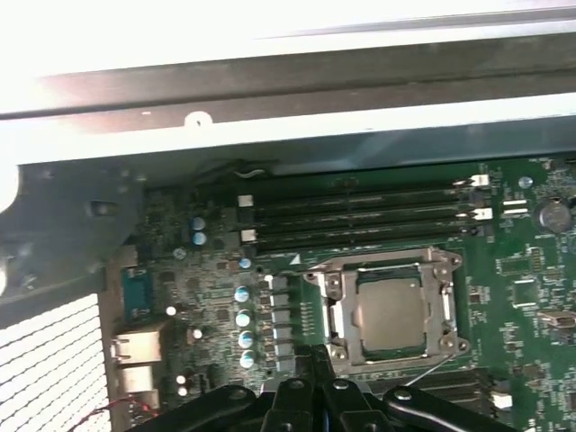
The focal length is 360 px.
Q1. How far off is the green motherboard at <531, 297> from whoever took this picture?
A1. Estimated at 9.1 inches.

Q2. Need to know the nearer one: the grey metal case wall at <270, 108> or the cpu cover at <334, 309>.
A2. That would be the grey metal case wall.

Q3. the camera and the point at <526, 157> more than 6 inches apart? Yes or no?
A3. Yes.

